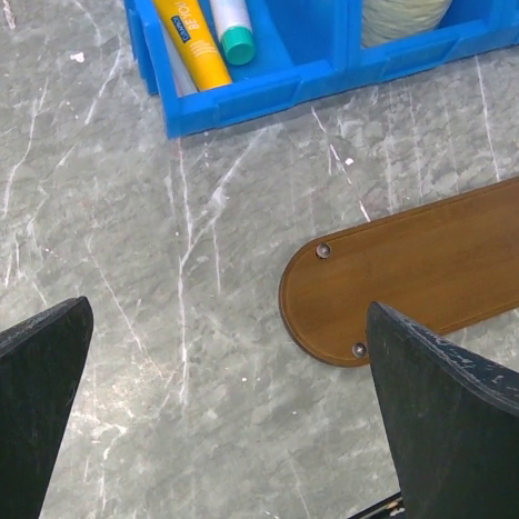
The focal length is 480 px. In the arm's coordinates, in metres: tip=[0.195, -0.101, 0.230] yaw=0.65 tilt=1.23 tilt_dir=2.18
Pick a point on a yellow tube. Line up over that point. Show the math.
Yellow tube: at (193, 35)
Going straight down, the gripper lands at: (202, 377)
Offset right in the picture ≈ -0.020 m
Offset up in the picture ≈ 0.284 m
Picture right, in the arm's axes = (cos(yaw), sin(yaw)) = (cos(0.65), sin(0.65)) = (0.796, 0.605)
Picture up, in the arm's axes = (-sin(yaw), cos(yaw)) = (-0.605, 0.796)
Move = offset right · picture right + offset up · picture up = -0.020 · (0.796, 0.605) + 0.284 · (-0.605, 0.796) = (-0.188, 0.214) m
Goal = tip + move = (0.195, -0.101) + (-0.188, 0.214) = (0.007, 0.113) m
Distance to move = √((-0.188)² + 0.214²) = 0.285 m
Lined up to begin with (within 0.02 m)? 0.285 ≥ 0.02, so no
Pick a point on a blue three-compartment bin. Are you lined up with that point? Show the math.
Blue three-compartment bin: at (311, 63)
Going straight down, the gripper lands at: (202, 377)
Offset right in the picture ≈ 0.076 m
Offset up in the picture ≈ 0.240 m
Picture right, in the arm's axes = (cos(yaw), sin(yaw)) = (cos(0.65), sin(0.65)) = (0.796, 0.605)
Picture up, in the arm's axes = (-sin(yaw), cos(yaw)) = (-0.605, 0.796)
Move = offset right · picture right + offset up · picture up = 0.076 · (0.796, 0.605) + 0.240 · (-0.605, 0.796) = (-0.085, 0.237) m
Goal = tip + move = (0.195, -0.101) + (-0.085, 0.237) = (0.110, 0.136) m
Distance to move = √((-0.085)² + 0.237²) = 0.252 m
Lined up (within 0.02 m)? 0.252 ≥ 0.02, so no
